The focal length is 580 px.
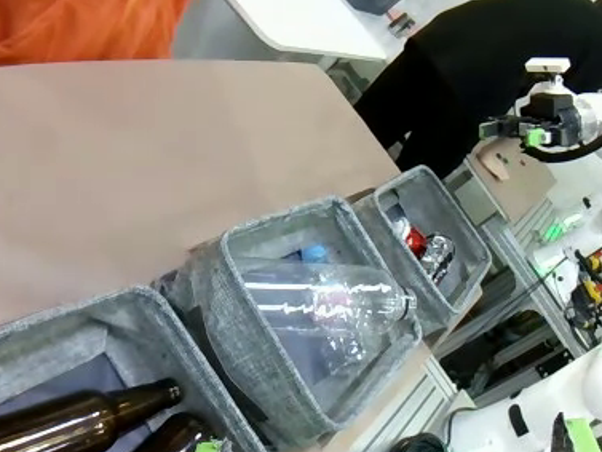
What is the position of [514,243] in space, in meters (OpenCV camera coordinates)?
(0.725, 0.048, 1.875)

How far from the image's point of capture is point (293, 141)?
100.8 centimetres

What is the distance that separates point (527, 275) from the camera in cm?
187.0

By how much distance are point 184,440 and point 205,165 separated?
426mm

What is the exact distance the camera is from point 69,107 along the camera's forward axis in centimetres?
66.8

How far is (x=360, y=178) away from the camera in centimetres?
110.9

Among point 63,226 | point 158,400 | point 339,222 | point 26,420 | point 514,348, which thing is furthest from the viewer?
point 514,348

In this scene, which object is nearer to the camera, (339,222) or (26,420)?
(26,420)

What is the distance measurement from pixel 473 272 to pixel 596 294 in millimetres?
1391

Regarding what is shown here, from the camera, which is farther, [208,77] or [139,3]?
[208,77]

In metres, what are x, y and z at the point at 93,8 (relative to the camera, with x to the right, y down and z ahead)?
(-0.278, -0.302, 0.720)

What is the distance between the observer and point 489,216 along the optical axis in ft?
6.170

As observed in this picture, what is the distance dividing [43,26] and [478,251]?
80.2 centimetres

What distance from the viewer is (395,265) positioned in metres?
0.835

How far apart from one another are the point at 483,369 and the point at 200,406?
1978 millimetres

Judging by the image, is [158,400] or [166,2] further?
[166,2]

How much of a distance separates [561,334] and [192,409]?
1688 mm

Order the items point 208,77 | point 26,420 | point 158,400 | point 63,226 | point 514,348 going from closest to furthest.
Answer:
point 26,420
point 158,400
point 63,226
point 208,77
point 514,348

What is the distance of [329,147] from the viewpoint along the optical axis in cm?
109.3

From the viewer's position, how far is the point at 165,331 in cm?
48.0

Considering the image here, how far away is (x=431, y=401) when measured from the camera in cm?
102.8

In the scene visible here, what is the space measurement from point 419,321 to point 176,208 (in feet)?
1.249

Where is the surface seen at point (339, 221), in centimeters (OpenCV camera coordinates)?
(5.0, -0.7, 76.2)
